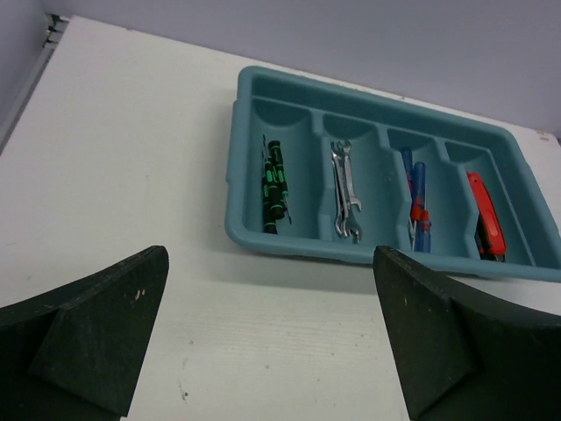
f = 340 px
Depth comparison between the spot at (470, 127) and the spot at (287, 388): which is farther?
Answer:
The spot at (470, 127)
Tell me the distance between the spot at (465, 70) and the spot at (470, 127). (in m)
Answer:
0.175 m
Please tell me the depth of the spot at (182, 94) as seen from the camera. (in m)
Answer:
0.570 m
Say the depth of the spot at (525, 273). (in m)
Answer:
0.460 m
For this image, determine the depth of the spot at (150, 133). (in m)
Answer:
0.514 m
